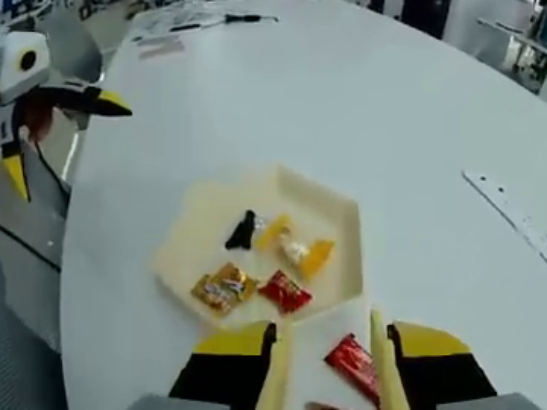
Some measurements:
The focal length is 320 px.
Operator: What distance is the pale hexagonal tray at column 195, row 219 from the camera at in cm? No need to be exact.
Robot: Maybe 36 centimetres.
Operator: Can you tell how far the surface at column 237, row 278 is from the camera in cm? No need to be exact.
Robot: About 31 centimetres from the camera.
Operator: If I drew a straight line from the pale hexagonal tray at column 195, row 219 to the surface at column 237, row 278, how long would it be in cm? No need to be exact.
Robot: About 9 centimetres, straight-line.
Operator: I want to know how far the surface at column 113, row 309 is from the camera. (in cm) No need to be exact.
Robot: 30 centimetres from the camera.
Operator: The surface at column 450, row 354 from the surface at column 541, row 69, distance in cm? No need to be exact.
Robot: Close to 359 centimetres.
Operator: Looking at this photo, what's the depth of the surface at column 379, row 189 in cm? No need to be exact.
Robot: 42 centimetres.
